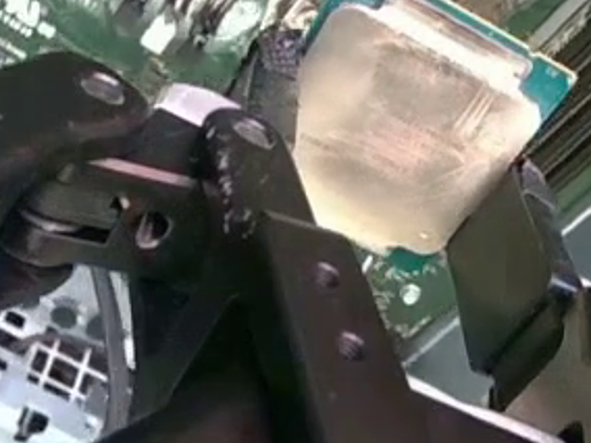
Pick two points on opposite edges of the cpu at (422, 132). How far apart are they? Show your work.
Actual size ≈ 4.2 cm
Opposite edges: (300, 60), (499, 178)
Size in pixels = √((499 − 300)² + (178 − 60)²) = 231 px
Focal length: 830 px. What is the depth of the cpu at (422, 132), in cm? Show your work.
Depth = focal length × actual size / size in pixels = 830 × 4.2 / 231 = 15.1 cm
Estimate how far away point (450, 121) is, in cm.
14.4
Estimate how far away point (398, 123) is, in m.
0.144
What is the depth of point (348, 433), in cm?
6.8
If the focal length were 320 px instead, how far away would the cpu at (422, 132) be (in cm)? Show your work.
Depth = focal length × actual size / size in pixels = 320 × 4.2 / 231 = 5.8 cm
